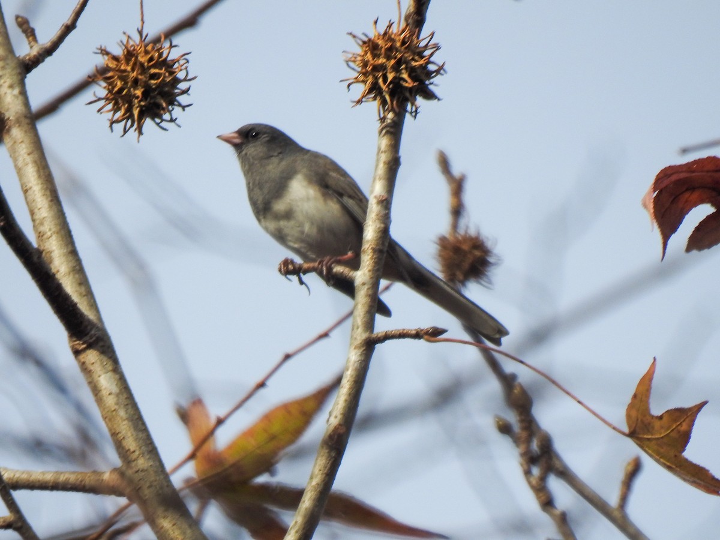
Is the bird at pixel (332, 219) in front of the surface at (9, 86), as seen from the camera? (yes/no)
No
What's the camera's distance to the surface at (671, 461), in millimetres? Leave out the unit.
266
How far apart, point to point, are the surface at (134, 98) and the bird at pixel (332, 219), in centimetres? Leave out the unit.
17.7
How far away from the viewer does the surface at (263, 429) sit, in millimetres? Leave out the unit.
274
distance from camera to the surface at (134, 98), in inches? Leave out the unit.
11.8
